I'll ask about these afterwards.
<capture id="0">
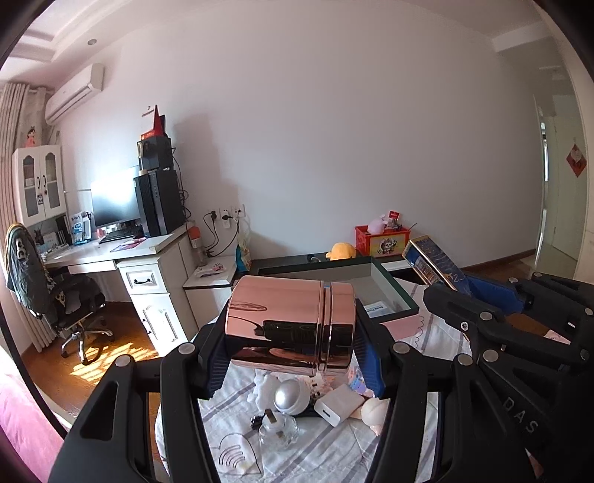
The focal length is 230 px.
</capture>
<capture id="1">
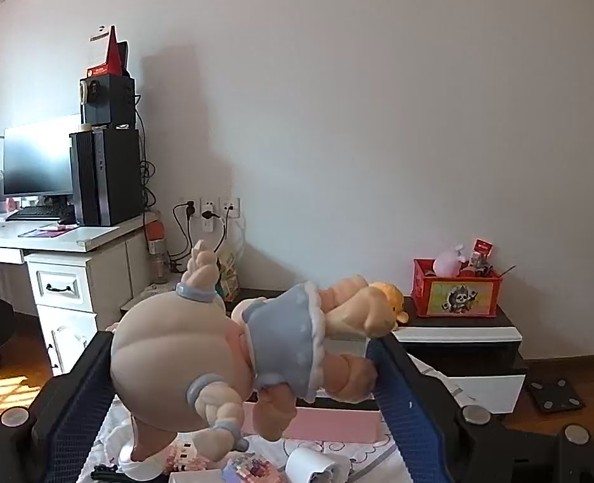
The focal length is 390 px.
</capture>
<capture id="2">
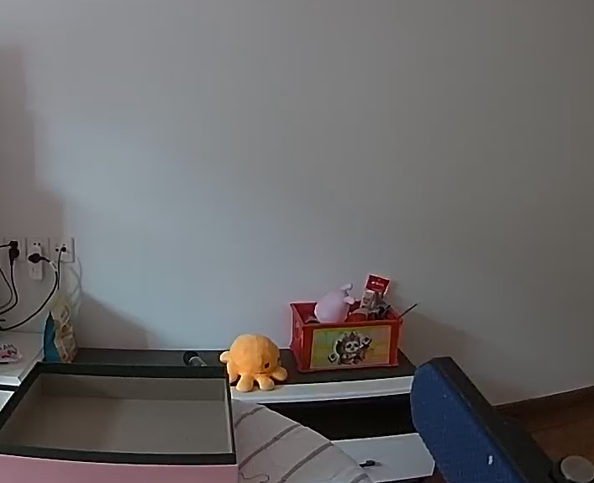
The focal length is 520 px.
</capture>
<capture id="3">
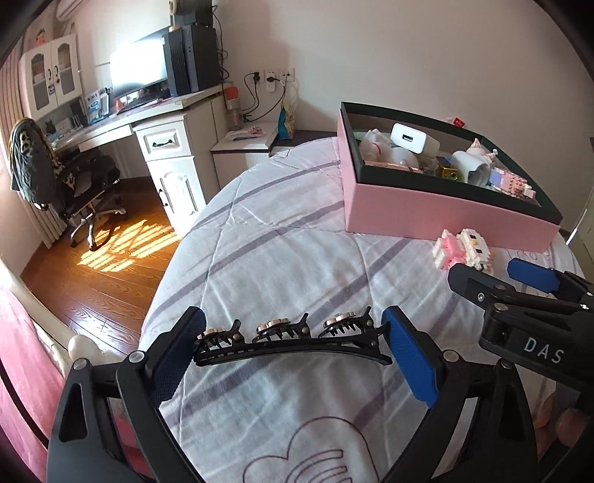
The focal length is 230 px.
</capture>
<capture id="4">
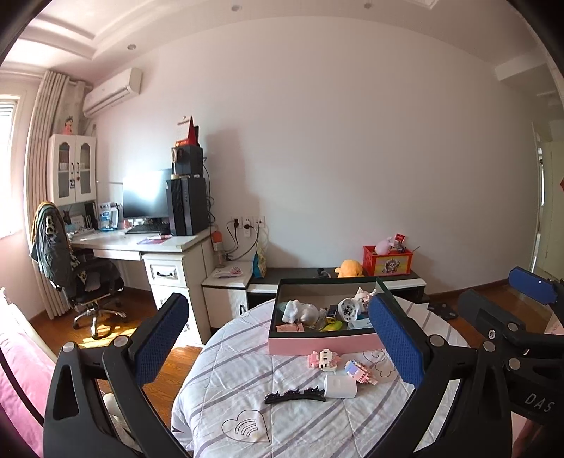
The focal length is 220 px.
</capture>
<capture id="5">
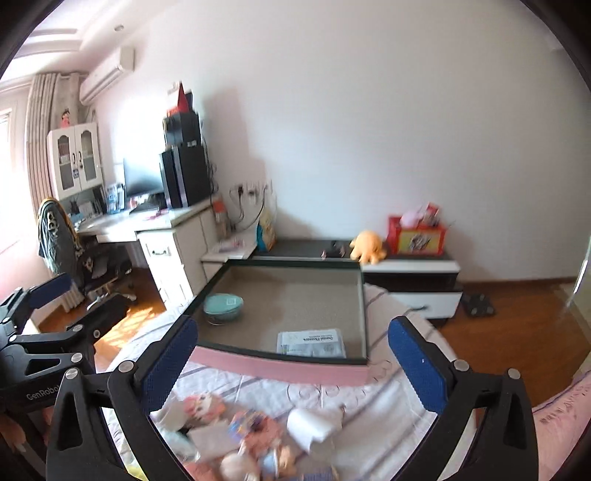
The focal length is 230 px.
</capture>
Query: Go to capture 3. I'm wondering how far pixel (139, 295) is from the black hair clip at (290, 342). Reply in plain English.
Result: That's roughly 115.4 cm.
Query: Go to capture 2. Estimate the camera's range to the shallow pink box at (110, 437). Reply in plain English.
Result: Around 59.4 cm.
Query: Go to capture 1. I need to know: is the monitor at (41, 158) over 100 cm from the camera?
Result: yes
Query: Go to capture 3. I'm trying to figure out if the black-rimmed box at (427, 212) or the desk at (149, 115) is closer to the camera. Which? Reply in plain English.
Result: The black-rimmed box is in front.
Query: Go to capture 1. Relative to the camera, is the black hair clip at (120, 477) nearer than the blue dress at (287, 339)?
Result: no
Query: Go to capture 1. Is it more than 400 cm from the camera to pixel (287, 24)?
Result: no
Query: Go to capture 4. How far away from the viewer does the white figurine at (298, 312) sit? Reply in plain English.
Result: Close to 40.3 cm.
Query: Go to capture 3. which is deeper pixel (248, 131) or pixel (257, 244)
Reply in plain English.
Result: That's pixel (248, 131).
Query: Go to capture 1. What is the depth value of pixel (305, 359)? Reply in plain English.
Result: 9.7 cm.
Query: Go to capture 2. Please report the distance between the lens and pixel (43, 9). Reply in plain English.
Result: Roughly 147.7 cm.
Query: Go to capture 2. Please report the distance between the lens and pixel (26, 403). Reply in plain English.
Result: It's 60.1 cm away.
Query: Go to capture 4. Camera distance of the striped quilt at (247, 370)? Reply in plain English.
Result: I'd say 32.3 cm.
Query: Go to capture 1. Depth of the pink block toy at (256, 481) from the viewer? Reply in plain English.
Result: The pink block toy at (256, 481) sits about 29.5 cm away.
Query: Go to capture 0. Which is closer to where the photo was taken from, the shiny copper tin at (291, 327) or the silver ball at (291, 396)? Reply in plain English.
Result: Pretty sure it's the shiny copper tin.
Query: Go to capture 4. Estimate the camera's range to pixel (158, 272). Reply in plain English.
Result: Roughly 112.9 cm.
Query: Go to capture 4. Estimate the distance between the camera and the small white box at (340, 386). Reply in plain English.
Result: It's about 25.8 cm away.
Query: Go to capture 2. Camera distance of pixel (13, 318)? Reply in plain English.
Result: Somewhere near 157.6 cm.
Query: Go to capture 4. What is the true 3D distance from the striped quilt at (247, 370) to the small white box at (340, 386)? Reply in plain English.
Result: It comes to 16.3 cm.
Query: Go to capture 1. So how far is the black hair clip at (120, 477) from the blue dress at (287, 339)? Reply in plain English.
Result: Best guess: 33.2 cm.
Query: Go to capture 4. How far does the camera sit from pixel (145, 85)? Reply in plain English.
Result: The camera is 143.0 cm from pixel (145, 85).
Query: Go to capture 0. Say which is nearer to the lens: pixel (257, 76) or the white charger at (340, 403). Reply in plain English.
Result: Going with the white charger at (340, 403).
